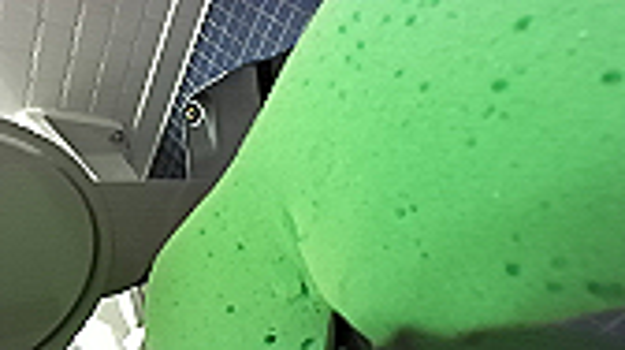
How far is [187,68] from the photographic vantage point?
1098 mm

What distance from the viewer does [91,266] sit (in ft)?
0.533

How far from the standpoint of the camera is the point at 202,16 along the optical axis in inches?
40.82

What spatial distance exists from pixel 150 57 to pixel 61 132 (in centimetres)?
38.5

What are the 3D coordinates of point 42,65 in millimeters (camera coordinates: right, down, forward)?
(-766, -331, 946)

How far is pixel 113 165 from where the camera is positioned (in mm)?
1118

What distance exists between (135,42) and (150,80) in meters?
0.146

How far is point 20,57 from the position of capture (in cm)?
90.1

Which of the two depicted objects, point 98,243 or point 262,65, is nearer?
point 98,243

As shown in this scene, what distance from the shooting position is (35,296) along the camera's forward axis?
0.152 m

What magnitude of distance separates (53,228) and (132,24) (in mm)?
1136

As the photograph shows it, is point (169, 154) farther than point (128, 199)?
Yes

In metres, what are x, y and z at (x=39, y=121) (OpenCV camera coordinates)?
(-0.780, -0.168, 0.950)

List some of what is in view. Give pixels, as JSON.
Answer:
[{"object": "sponge", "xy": [448, 158]}]

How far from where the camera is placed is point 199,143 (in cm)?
70.7

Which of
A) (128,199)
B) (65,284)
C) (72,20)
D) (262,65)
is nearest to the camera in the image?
(65,284)

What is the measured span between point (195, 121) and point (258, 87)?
0.589 feet

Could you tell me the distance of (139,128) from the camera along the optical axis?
1280mm
